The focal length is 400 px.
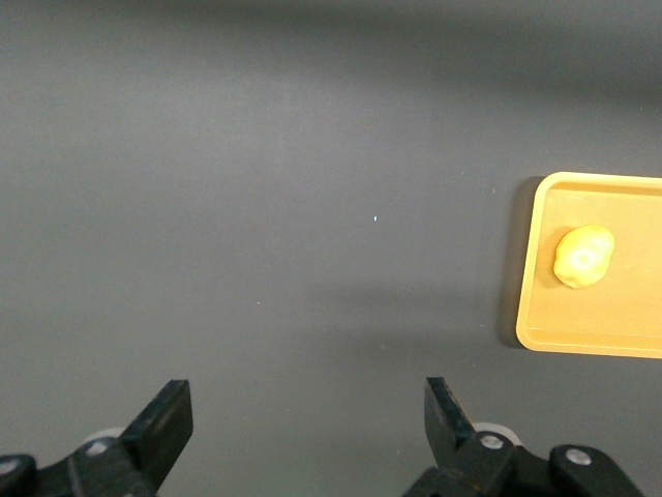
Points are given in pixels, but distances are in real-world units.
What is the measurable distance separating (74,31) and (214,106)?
217mm

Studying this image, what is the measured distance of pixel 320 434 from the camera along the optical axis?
658mm

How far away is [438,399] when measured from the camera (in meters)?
0.132

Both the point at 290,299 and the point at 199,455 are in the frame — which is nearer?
the point at 290,299

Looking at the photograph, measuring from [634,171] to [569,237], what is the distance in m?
0.142

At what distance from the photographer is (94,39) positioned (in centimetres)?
55.9

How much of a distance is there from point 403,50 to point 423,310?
379 mm

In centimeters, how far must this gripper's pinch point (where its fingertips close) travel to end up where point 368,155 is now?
46.9

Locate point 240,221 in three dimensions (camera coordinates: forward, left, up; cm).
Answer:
(60.0, 14.0, 4.8)

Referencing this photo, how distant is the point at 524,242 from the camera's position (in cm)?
60.1

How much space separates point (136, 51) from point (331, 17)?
0.279 m

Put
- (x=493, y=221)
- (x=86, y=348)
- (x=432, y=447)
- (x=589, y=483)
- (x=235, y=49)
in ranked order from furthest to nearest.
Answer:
(x=86, y=348) → (x=493, y=221) → (x=235, y=49) → (x=432, y=447) → (x=589, y=483)

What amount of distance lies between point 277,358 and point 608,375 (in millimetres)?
529

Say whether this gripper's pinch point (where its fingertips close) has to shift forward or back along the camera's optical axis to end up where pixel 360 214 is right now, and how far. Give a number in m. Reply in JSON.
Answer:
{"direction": "forward", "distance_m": 0.433}

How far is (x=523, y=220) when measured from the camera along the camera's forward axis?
1.953 ft

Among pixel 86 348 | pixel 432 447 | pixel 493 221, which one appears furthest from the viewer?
pixel 86 348

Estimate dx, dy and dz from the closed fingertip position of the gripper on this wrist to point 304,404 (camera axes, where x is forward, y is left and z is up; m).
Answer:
(0.485, 0.038, -0.183)

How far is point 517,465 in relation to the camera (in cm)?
9.9

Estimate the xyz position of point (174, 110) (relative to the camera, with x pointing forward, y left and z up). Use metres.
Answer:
(0.574, 0.230, 0.205)

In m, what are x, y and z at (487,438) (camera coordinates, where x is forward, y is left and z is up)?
(0.106, -0.041, -0.049)

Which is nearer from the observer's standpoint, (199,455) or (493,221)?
(493,221)

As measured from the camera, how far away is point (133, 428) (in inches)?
4.58

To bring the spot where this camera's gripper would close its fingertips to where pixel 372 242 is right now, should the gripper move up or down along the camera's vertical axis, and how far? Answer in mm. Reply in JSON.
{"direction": "up", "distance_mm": 77}

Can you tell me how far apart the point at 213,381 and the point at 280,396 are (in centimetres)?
11.1

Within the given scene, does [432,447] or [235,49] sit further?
[235,49]

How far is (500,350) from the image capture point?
0.630 m

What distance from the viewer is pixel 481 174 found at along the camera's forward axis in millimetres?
585
